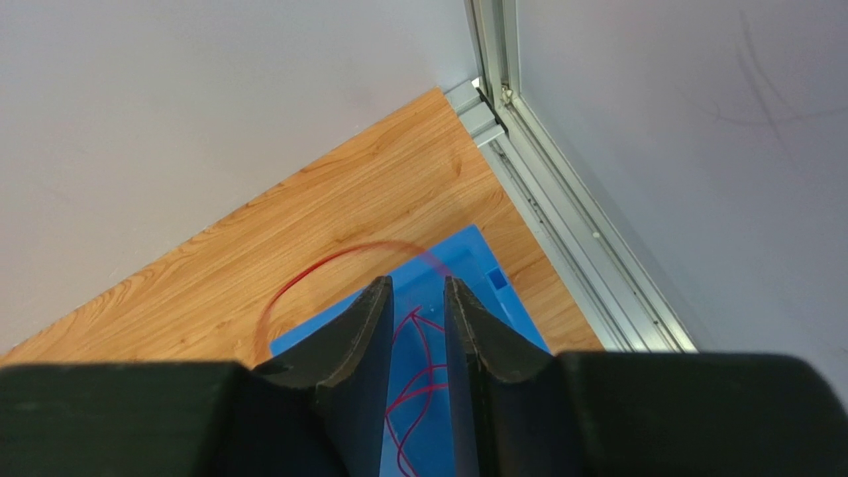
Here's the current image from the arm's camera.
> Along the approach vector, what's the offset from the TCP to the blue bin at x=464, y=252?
I'd say 7.4 cm.
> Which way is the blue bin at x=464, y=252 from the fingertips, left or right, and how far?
Around 2.8 cm to the right.
